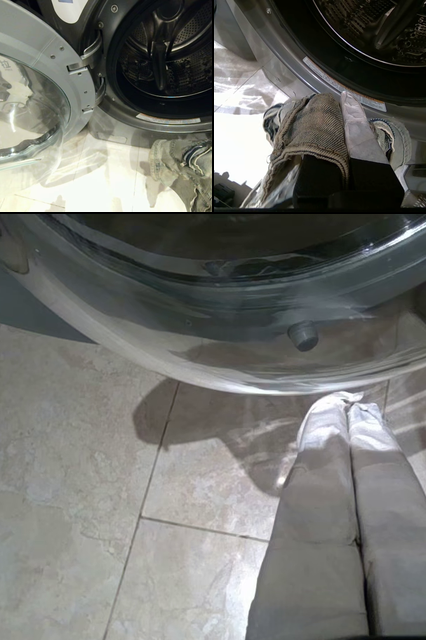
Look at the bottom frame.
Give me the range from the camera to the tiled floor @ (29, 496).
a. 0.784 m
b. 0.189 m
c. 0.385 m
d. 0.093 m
a.
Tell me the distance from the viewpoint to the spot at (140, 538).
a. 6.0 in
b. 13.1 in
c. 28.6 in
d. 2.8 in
c.
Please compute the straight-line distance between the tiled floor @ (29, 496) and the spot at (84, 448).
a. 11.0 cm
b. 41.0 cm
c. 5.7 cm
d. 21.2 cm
a.
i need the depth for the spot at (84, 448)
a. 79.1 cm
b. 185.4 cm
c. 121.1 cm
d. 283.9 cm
a.
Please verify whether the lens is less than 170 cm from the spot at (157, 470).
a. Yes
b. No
a.
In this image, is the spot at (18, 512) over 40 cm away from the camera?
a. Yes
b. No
a.
